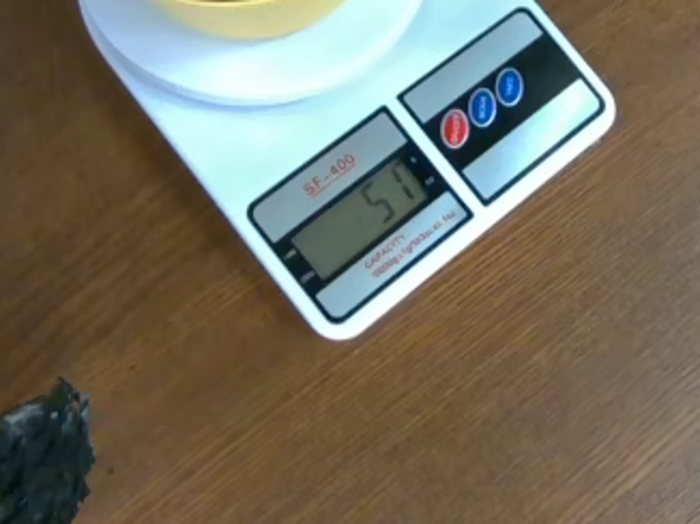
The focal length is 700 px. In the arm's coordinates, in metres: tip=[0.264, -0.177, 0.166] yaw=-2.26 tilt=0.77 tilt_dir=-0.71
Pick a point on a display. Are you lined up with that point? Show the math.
Display: at (387, 196)
Spot straight below the gripper: (408, 427)
Offset right in the image ≈ -0.010 m
Offset up in the image ≈ 0.085 m
Image right, in the arm's axes = (cos(yaw), sin(yaw)) = (cos(-2.26), sin(-2.26)) = (-0.636, -0.772)
Image up, in the arm's axes = (-sin(yaw), cos(yaw)) = (0.772, -0.636)
Move = offset right × image right + offset up × image up = -0.010 × (-0.636, -0.772) + 0.085 × (0.772, -0.636) = (0.072, -0.046) m
New position = tip + move = (0.264, -0.177) + (0.072, -0.046) = (0.336, -0.223) m
Length of the move = √(0.072² + (-0.046)²) = 0.085 m
Lined up (within 0.02 m)? 0.085 ≥ 0.02, so no
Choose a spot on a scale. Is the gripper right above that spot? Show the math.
Scale: at (368, 132)
Spot straight below the gripper: (408, 427)
Offset right in the image ≈ -0.019 m
Offset up in the image ≈ 0.109 m
Image right, in the arm's axes = (cos(yaw), sin(yaw)) = (cos(-2.26), sin(-2.26)) = (-0.636, -0.772)
Image up, in the arm's axes = (-sin(yaw), cos(yaw)) = (0.772, -0.636)
Move = offset right × image right + offset up × image up = -0.019 × (-0.636, -0.772) + 0.109 × (0.772, -0.636) = (0.096, -0.055) m
New position = tip + move = (0.264, -0.177) + (0.096, -0.055) = (0.360, -0.232) m
Length of the move = √(0.096² + (-0.055)²) = 0.111 m
Lined up (within 0.02 m)? 0.111 ≥ 0.02, so no
